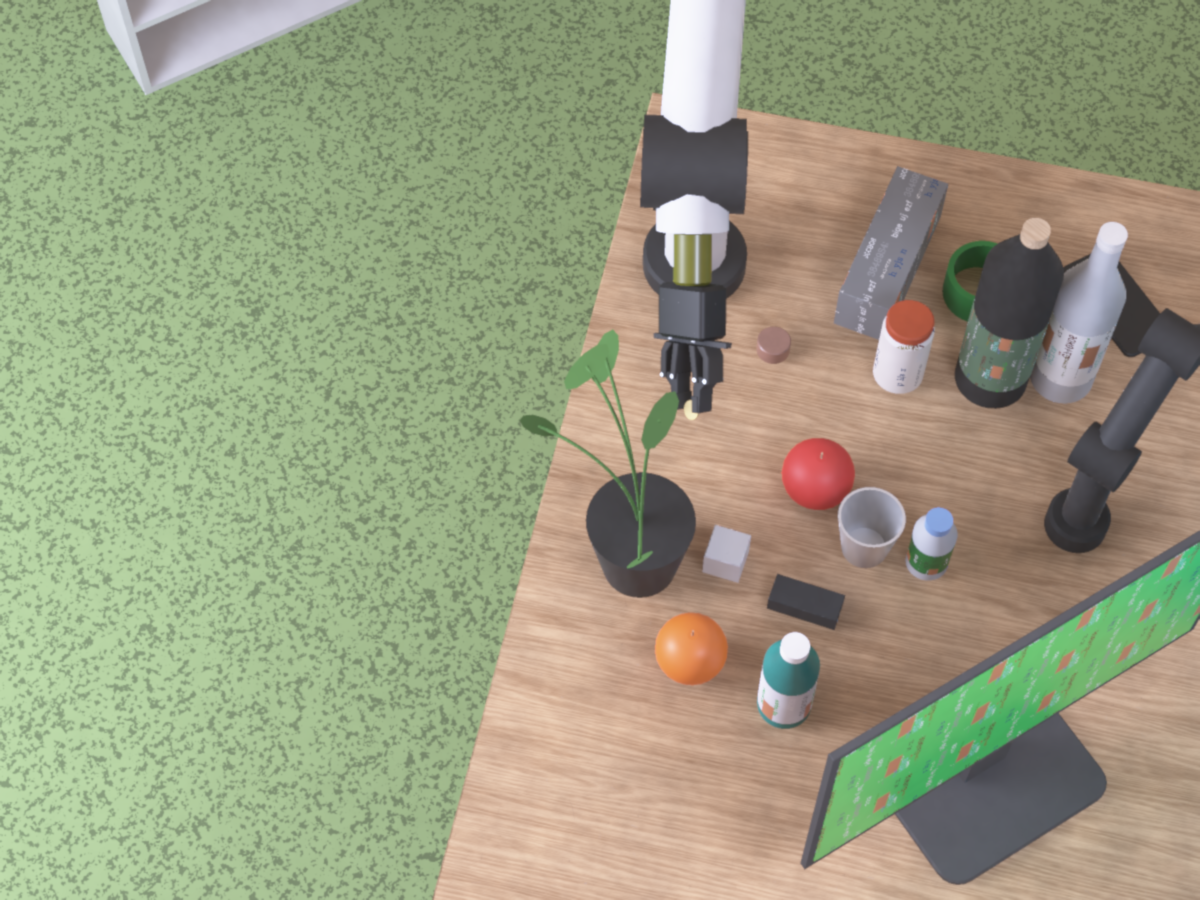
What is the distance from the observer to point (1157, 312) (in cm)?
259.8

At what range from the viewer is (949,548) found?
7.782 feet

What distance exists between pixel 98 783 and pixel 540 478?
79.5 centimetres

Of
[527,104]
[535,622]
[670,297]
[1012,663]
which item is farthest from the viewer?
[527,104]

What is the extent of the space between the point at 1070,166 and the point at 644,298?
1.222 meters

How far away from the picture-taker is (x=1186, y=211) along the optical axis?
2.681 m

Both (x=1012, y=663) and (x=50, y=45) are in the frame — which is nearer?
(x=1012, y=663)

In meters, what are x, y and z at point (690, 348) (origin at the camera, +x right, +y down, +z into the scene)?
(0.095, -0.107, 2.234)

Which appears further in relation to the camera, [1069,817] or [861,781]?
[1069,817]

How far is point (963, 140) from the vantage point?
11.753 feet

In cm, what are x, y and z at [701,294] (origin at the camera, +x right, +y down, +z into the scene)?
(10.5, -16.1, 220.4)

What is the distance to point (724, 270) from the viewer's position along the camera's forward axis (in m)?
2.598

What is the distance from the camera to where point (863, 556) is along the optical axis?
7.883 feet

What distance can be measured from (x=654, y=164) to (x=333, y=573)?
1.223 metres

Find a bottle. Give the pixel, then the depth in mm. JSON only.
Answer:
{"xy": [1009, 317], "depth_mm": 2370}

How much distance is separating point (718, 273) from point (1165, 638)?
70.6 centimetres

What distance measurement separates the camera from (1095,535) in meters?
2.422

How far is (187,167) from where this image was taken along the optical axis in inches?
140.14
